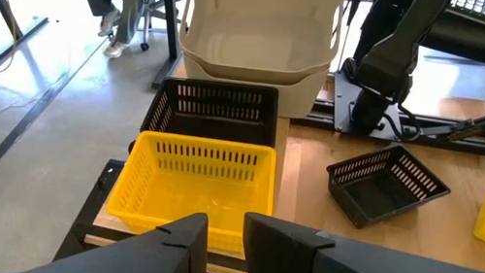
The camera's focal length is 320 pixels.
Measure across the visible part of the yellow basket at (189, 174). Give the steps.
Actual span: about 16.1 cm
Edge pixels: (118, 179), (271, 202)
Span in the image = sqrt((271 - 118)^2 + (202 - 179)^2) = 155 px
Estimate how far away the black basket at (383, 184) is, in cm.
53.1
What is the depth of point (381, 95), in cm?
58.5
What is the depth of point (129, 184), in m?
0.344
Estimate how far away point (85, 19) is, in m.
3.409
